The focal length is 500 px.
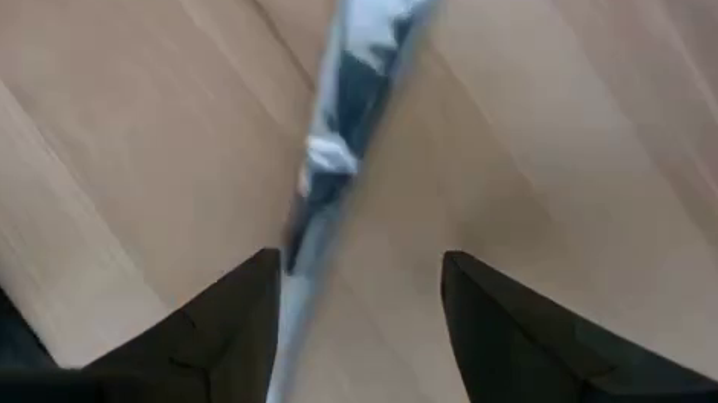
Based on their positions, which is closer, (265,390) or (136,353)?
(136,353)

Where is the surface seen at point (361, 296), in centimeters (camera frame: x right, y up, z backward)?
(0.0, -2.3, -12.0)

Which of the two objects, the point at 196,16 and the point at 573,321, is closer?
the point at 573,321

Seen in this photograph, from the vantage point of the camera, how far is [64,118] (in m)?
0.120

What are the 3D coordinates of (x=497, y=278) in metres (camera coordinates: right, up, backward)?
(0.025, -0.014, -0.092)

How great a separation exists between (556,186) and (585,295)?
0.025 meters

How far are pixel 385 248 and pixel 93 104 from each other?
8.0cm

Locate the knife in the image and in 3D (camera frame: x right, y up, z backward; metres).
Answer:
(352, 103), at (-0.002, 0.021, -0.107)

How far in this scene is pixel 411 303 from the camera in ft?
0.389

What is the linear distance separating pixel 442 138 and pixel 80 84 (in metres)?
0.089

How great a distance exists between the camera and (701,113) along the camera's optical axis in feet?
0.328

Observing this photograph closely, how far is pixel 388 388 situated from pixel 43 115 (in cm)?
11.2

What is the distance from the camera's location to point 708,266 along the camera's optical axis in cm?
10.7

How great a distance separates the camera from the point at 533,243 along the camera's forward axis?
0.364 feet

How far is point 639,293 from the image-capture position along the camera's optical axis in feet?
0.362

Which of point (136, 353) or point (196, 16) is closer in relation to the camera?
point (136, 353)

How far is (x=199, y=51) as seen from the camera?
0.110m

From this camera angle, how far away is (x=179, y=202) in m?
0.121
